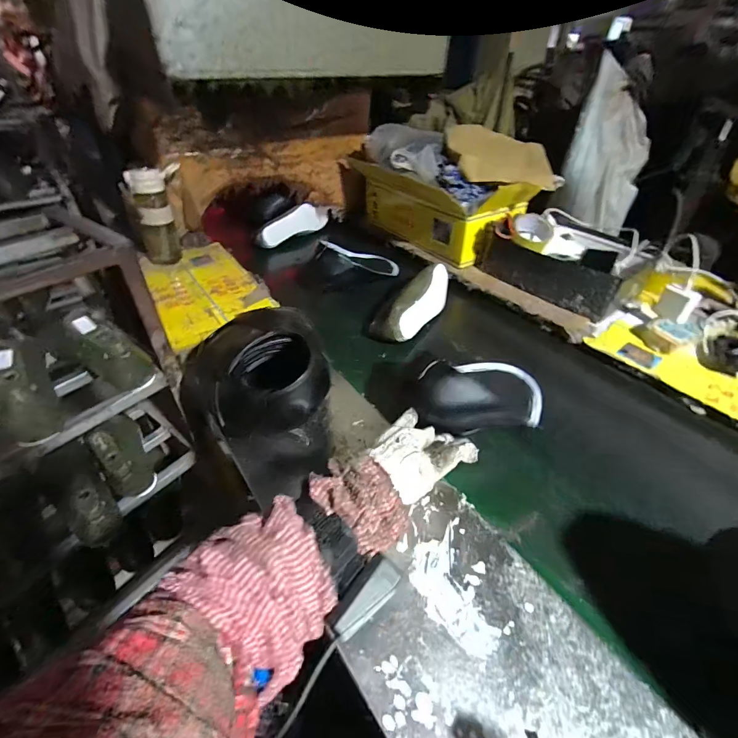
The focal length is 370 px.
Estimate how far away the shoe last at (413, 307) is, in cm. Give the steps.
Edge pixels: (372, 339), (447, 270)
Physical size ~ 22.4 cm
Size in the image = sqrt((447 - 372)**2 + (339 - 270)**2) = 102 px
Depth = focal length * physical size / size in the image = 370 * 22.4 / 102 = 81.3 cm
